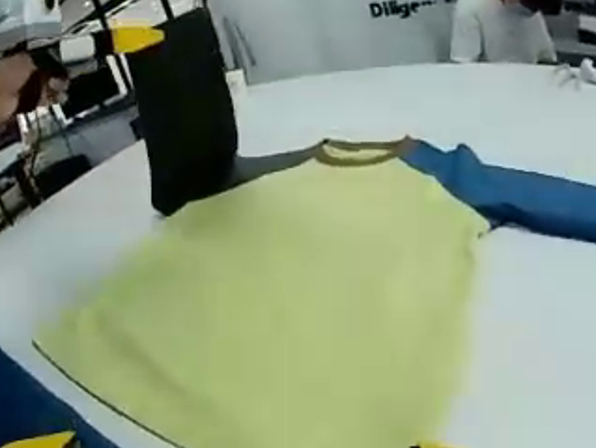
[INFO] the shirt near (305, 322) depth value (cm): 27.2
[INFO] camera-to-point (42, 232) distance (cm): 59.7
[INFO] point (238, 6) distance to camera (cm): 257.8
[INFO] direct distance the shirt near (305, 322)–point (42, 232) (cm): 56.7
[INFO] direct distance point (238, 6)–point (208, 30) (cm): 263.5
